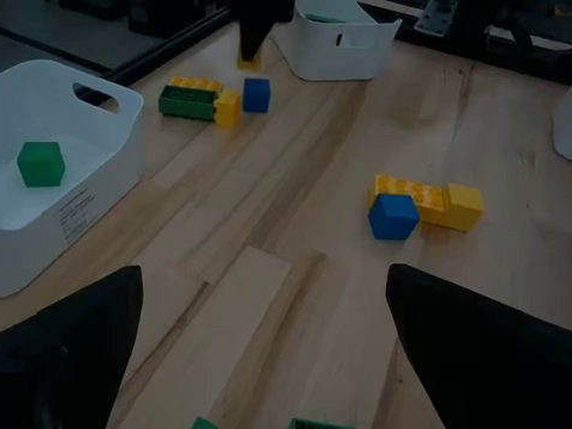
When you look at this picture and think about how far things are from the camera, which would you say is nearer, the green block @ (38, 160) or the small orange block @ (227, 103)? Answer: The green block
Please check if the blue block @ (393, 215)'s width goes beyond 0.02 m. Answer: Yes
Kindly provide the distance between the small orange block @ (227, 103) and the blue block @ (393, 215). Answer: Approx. 0.218 m
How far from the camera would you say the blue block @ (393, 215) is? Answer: Approx. 0.328 m
